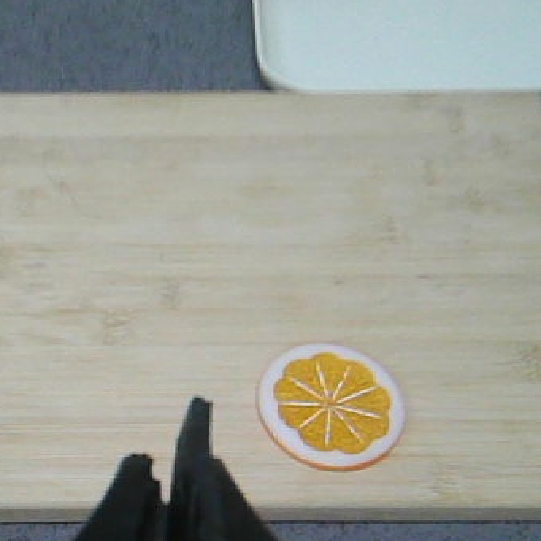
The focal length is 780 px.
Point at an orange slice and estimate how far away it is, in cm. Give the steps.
Position in the image: (329, 402)
Opposite edges: (259, 406), (403, 406)
Span in pixels = 403 - 259 = 144 px
Real span ≈ 5.7 cm
Distance = focal length × real span / span in pixels = 780 × 5.7 / 144 = 30.9 cm
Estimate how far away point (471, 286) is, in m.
0.35
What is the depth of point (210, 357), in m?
0.33
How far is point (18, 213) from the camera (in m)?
0.38
